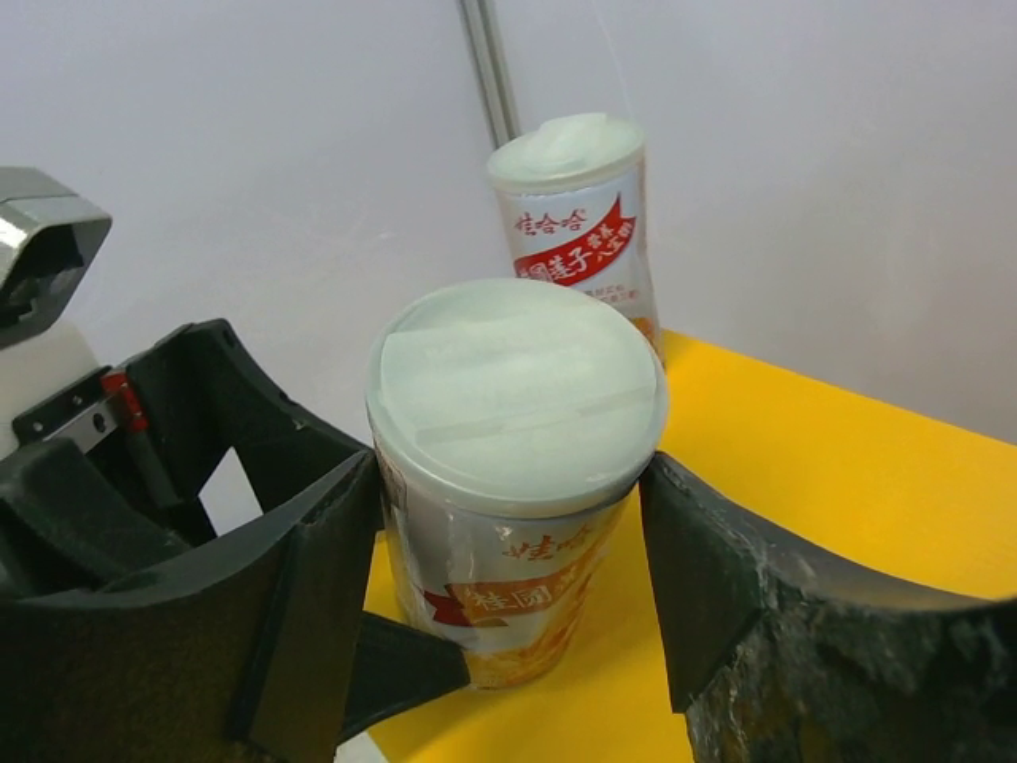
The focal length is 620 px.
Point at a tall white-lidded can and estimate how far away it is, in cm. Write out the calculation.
Pixel: (569, 183)
Endpoints: (509, 240), (644, 229)
Size in the image = √((644 − 509)² + (240 − 229)²) = 135 px
Real size ≈ 5.7 cm
Depth = focal length × real size ÷ size in the image = 620 × 5.7 ÷ 135 = 26.2 cm
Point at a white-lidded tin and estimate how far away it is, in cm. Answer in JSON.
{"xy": [517, 396], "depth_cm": 12.3}
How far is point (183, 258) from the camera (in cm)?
63.7
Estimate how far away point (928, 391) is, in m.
0.504
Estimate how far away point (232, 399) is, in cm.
23.9
